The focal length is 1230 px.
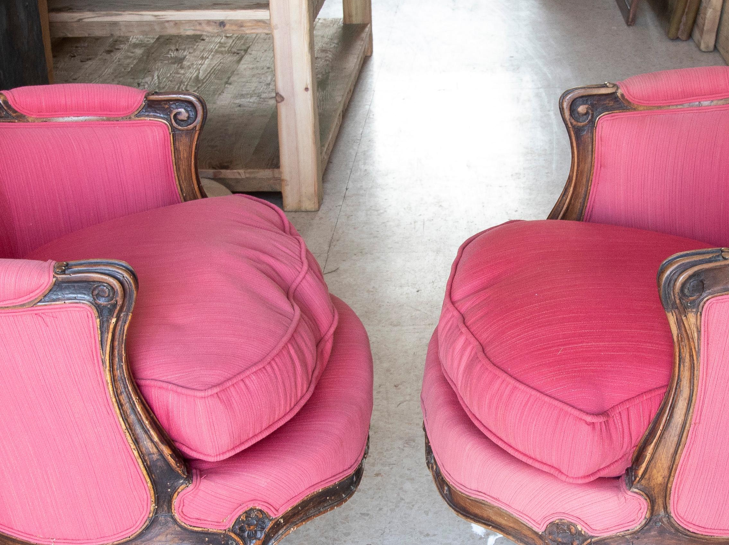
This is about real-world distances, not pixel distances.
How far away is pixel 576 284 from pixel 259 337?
1.38 ft

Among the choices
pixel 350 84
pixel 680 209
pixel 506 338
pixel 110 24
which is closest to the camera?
pixel 506 338

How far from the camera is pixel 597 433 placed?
1.41 metres

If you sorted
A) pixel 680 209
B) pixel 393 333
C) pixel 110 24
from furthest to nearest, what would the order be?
pixel 110 24 → pixel 393 333 → pixel 680 209

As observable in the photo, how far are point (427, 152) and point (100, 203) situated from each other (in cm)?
160

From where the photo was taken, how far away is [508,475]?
4.91ft

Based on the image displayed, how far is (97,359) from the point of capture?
1380 mm

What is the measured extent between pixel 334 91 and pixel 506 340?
2.23 meters

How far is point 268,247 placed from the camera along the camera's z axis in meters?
1.75

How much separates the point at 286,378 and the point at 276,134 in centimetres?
193

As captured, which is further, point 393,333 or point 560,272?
point 393,333

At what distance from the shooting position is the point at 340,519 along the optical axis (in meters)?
2.00

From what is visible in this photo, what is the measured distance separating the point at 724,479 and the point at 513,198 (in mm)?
1715

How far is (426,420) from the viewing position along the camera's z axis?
1.65 m

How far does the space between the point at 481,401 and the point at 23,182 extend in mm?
796

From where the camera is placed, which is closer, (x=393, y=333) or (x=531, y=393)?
(x=531, y=393)

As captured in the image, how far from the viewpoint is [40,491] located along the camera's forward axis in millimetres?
1480

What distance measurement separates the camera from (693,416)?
1366mm

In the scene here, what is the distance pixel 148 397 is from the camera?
4.75 ft

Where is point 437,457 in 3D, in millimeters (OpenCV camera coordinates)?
(96, 243, 1620)

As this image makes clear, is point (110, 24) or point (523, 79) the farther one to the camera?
point (523, 79)

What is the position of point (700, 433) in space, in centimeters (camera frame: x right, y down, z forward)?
(38, 18, 138)

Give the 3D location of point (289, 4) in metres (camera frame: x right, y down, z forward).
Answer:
(-0.17, -0.62, 2.86)
